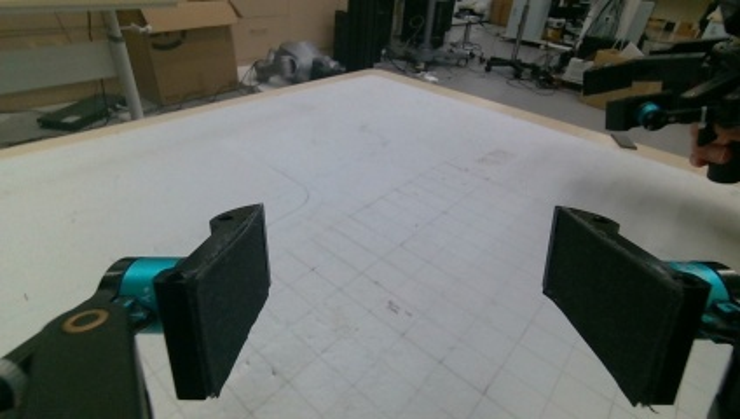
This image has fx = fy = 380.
The 3D distance between pixel (x=552, y=44) and pixel (x=491, y=329) comes to one hundred fifty-two inches.
Between pixel (x=491, y=329) and pixel (x=552, y=44), the one lying at greater depth is pixel (x=552, y=44).
Of pixel (x=472, y=346) and pixel (x=690, y=103), the one farther from the camera is pixel (x=690, y=103).
Between pixel (x=430, y=185) and pixel (x=34, y=109), the one that lies farther from the camera is pixel (x=34, y=109).
Relative to the camera, pixel (x=131, y=285) sits at a depth of three inches.
The distance from pixel (x=430, y=185) to pixel (x=131, y=285) is eleven inches.
The real-world distance between pixel (x=34, y=109) and pixel (x=472, y=346) is approximately one hundred six inches.
